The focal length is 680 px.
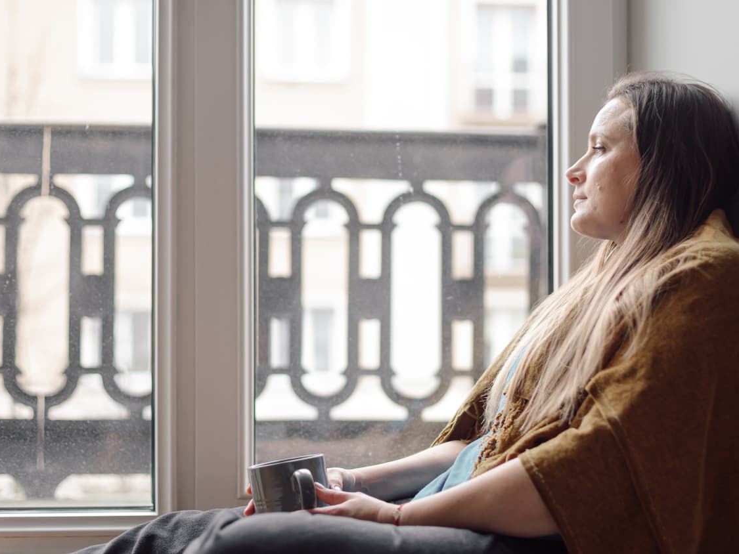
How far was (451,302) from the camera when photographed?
1547 millimetres

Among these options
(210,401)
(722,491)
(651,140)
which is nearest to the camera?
(722,491)

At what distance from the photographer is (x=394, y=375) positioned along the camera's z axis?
5.08 feet

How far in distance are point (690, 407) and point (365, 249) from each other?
2.76 feet

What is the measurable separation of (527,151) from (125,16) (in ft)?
3.09

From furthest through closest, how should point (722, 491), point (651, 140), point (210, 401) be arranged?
point (210, 401), point (651, 140), point (722, 491)

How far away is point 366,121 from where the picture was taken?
154 centimetres

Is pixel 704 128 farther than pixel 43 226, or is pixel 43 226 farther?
pixel 43 226

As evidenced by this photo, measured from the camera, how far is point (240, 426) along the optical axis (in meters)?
1.45

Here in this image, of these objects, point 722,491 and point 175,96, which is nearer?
point 722,491

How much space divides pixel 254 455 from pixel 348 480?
1.17 feet

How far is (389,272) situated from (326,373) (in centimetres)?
27

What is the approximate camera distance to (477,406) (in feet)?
4.19

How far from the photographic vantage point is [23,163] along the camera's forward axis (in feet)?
4.98

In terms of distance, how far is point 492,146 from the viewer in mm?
1544

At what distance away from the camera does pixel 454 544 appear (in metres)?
0.87

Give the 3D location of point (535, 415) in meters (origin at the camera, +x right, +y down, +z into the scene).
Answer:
(0.25, 0.21, 1.00)

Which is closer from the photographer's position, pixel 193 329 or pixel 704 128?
pixel 704 128

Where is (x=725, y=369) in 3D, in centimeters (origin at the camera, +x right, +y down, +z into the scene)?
(46, 12, 86)

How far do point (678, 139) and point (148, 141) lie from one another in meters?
1.08

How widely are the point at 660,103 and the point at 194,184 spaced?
93cm

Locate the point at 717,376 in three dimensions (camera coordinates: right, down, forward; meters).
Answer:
(0.45, 0.13, 0.86)

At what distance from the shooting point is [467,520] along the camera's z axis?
0.92 metres
